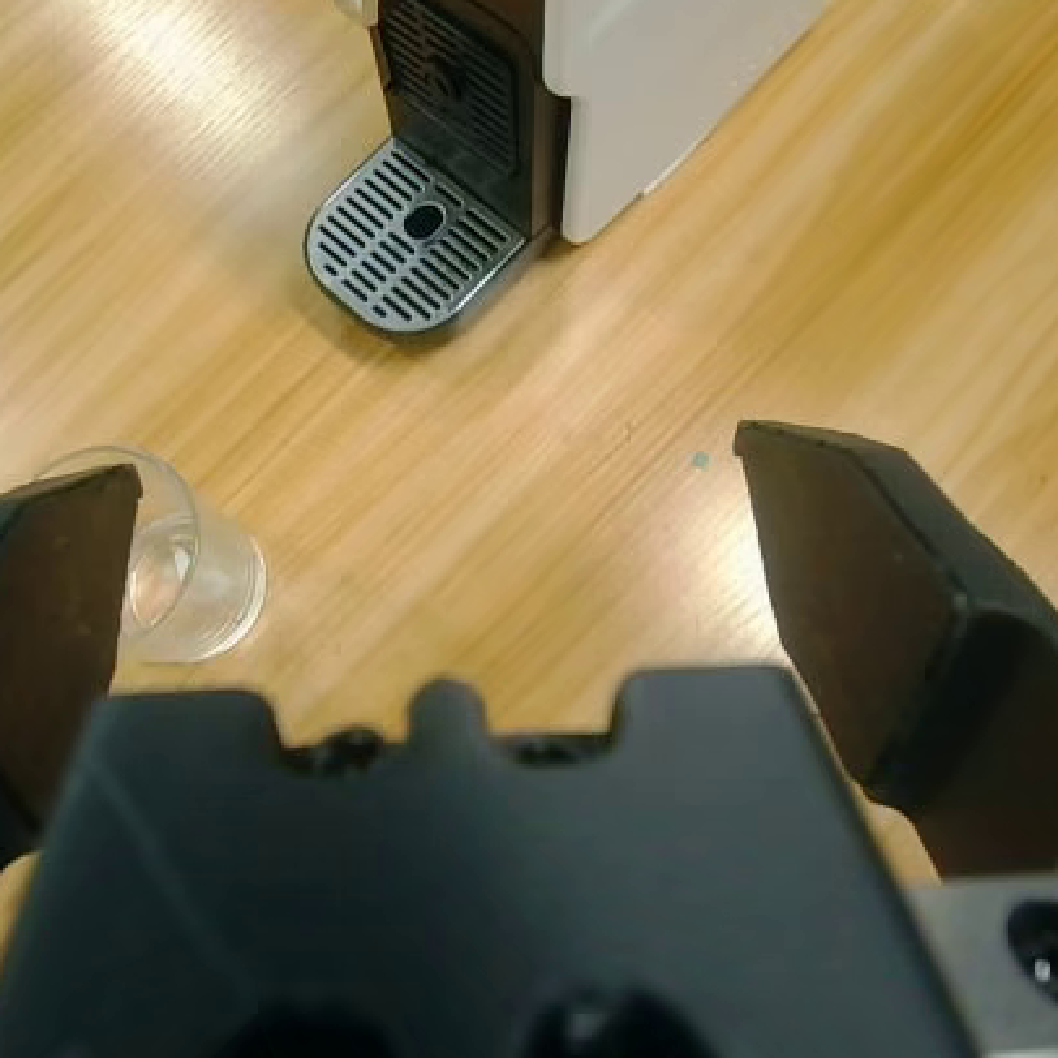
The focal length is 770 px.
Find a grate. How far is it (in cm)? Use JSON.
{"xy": [405, 248], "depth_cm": 34.2}
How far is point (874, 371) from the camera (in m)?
0.332
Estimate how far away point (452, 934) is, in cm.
4.3
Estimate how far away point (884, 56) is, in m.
0.368
